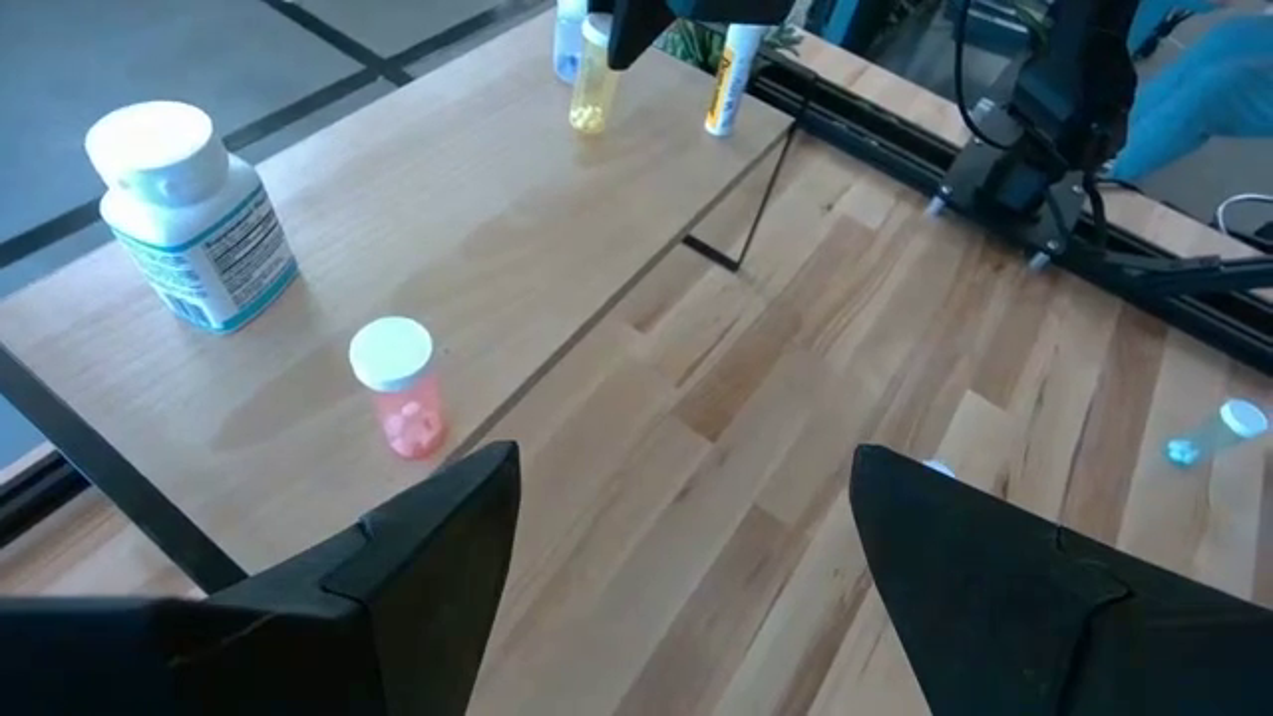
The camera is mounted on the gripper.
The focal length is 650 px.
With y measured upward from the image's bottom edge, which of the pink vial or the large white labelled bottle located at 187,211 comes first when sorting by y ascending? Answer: The pink vial.
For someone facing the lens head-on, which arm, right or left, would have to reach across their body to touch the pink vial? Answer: Left.
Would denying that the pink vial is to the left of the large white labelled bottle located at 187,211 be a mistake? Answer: No.
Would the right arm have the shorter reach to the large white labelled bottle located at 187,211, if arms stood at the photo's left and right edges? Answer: No.
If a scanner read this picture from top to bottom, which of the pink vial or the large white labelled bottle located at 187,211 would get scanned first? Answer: The large white labelled bottle.
